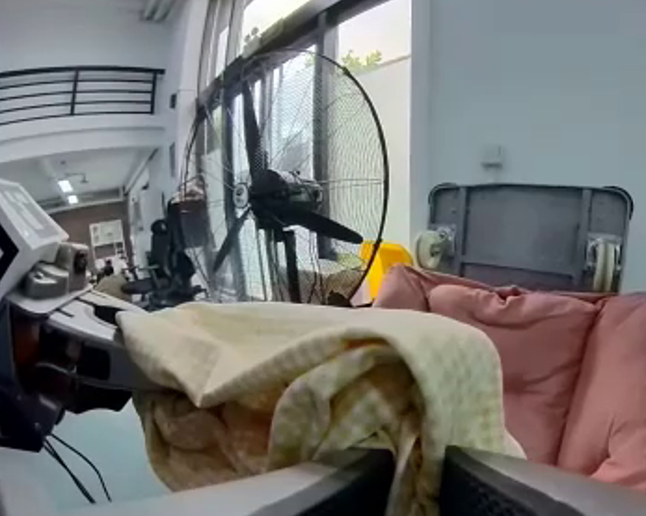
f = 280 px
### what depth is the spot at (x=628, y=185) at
58 centimeters.

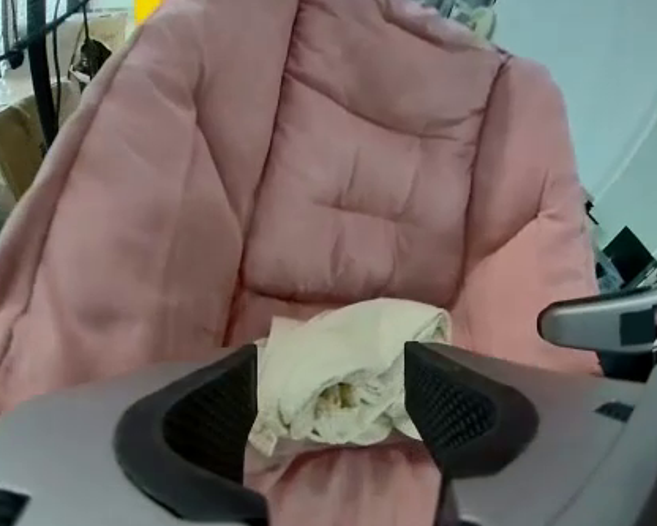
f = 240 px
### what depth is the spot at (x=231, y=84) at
20 centimeters.

